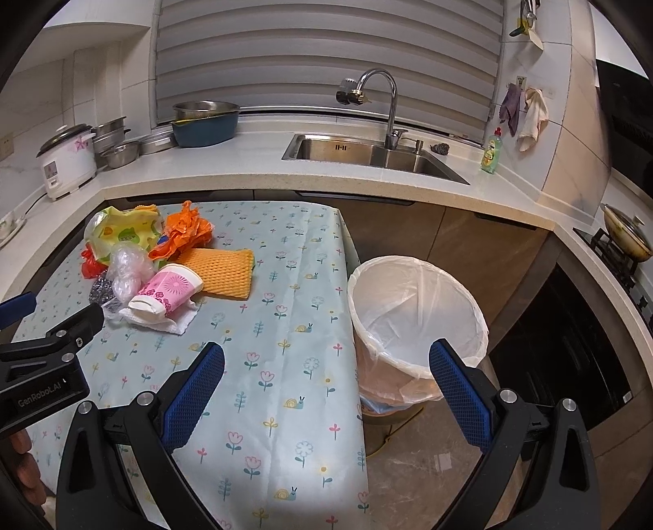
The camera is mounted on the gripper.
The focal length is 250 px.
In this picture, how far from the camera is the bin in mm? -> The depth is 532 millimetres.
